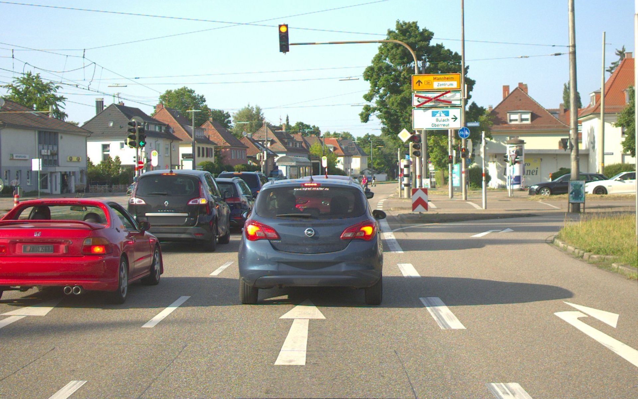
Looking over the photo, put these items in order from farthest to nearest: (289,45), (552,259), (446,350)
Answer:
(289,45) → (552,259) → (446,350)

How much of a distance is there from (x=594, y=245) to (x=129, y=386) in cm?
1588

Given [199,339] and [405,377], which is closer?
[405,377]

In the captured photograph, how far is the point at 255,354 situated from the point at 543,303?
5.23m

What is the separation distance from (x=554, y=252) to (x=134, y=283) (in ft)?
38.3

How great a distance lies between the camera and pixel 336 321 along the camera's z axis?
11760 millimetres

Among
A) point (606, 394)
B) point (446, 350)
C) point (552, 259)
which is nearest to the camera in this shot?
point (606, 394)

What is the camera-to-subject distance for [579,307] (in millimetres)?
13497

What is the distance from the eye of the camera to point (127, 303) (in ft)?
42.8

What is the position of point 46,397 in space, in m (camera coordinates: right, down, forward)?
(-1.85, 1.37, 7.79)

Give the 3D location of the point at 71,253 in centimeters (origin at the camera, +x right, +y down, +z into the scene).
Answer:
(-271, 63, 1258)

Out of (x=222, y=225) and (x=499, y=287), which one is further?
(x=222, y=225)

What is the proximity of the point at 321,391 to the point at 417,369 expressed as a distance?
45.7 inches

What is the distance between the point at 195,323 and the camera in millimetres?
11621

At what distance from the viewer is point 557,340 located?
1069 centimetres

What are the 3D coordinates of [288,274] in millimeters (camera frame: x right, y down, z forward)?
(-319, 878, 12778)

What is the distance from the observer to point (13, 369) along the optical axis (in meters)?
8.87

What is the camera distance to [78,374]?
862cm

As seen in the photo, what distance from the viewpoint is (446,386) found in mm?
8259

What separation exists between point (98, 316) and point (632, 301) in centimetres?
661

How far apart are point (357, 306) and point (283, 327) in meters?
1.99

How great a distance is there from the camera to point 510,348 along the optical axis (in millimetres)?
10089

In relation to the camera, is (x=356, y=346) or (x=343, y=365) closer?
(x=343, y=365)
